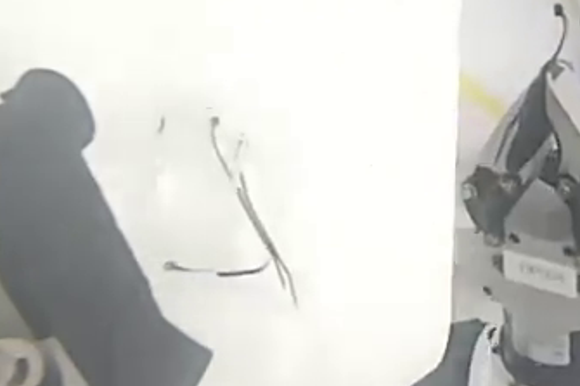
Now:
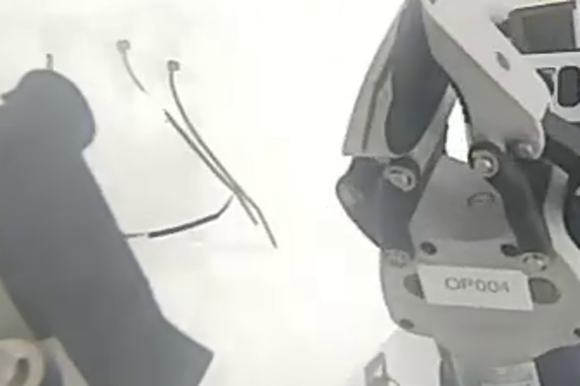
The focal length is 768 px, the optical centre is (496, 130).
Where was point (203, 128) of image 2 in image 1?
[252, 197]
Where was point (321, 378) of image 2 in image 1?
out of view
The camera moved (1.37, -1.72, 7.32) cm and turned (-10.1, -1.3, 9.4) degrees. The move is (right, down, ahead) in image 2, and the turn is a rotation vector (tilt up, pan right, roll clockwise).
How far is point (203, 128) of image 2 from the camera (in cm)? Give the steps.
Same point in image 1: (252, 197)
Lens distortion: small
Corrected for the turn = (252, 197) rotated by (10.1, 1.3, -9.4) degrees = (275, 99)
Parallax in x = 275 - 203 = 72 px
Pixels from centre = 275 - 496 = -221 px
Depth = (focal length * move right - pixels from centre * move ahead) / parallax = (768 * 1.37 - (-221) * 7.32) / 72 = (1052.16 - (-1617.72)) / 72 = 2669.88 / 72 = 37.1 cm
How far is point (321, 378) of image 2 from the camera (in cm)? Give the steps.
Same point in image 1: out of view, so can't triangulate
Estimated depth ~ 45.5 cm
